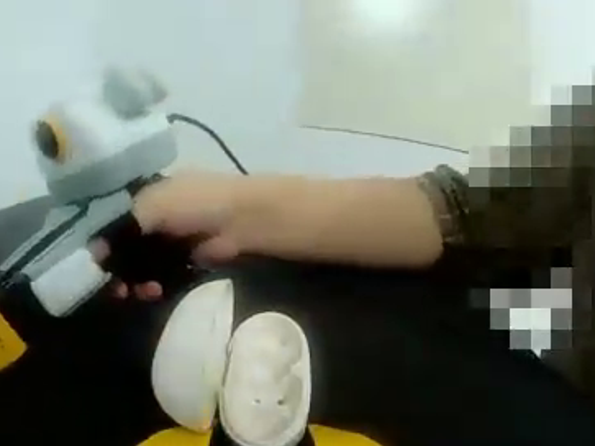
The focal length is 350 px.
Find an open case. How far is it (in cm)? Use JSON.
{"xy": [238, 379], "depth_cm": 10.4}
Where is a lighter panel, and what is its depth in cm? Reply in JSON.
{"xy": [399, 2], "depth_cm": 56.7}
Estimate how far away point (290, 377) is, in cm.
10.5
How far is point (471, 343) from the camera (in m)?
0.182
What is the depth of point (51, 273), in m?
0.125
